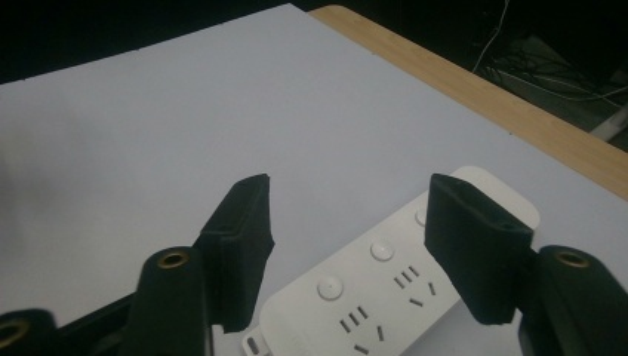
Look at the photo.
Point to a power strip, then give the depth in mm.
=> column 385, row 289, 191 mm
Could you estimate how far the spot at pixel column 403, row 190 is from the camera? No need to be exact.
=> 280 mm
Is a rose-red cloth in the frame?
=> No
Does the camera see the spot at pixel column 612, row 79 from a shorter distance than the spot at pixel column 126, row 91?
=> No
